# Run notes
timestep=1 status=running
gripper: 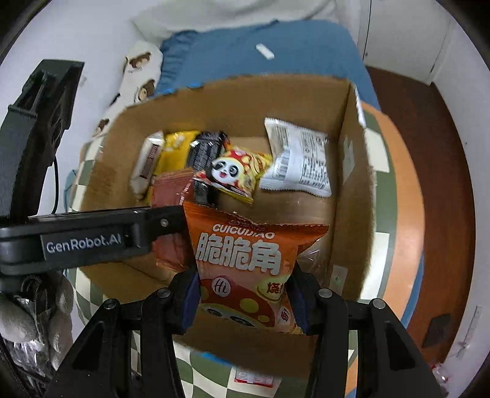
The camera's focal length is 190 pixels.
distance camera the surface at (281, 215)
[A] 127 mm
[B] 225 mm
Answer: B
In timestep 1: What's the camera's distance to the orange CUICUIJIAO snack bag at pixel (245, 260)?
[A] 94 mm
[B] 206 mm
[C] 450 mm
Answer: A
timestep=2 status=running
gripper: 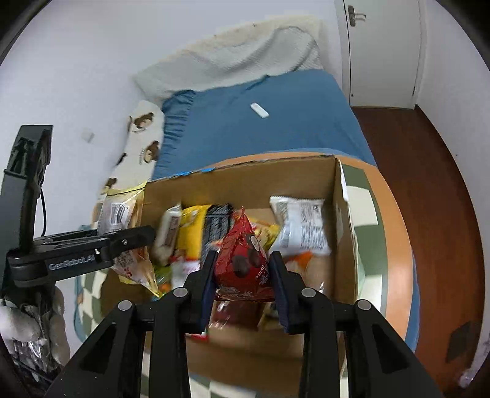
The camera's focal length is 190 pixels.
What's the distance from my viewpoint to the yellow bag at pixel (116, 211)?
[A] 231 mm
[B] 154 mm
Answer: B
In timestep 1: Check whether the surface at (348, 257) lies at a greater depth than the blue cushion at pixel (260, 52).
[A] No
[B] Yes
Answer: A
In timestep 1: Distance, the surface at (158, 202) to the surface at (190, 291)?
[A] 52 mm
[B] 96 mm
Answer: B
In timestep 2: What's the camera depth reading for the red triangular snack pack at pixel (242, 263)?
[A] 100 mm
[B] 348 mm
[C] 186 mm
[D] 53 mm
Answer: A
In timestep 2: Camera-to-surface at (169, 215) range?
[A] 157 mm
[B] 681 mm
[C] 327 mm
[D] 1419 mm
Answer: C
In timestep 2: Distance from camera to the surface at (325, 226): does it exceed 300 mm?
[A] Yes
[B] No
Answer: B
